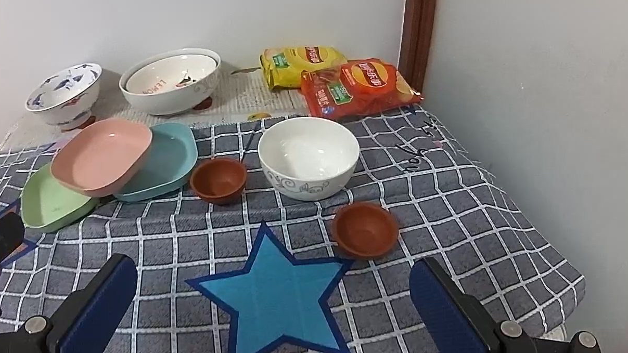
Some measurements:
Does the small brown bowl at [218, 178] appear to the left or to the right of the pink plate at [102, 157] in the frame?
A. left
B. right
B.
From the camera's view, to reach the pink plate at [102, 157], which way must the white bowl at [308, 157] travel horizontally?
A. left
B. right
A.
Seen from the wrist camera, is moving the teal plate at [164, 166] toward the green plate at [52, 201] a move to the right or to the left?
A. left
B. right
A.
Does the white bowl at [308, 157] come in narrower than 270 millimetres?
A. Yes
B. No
A.
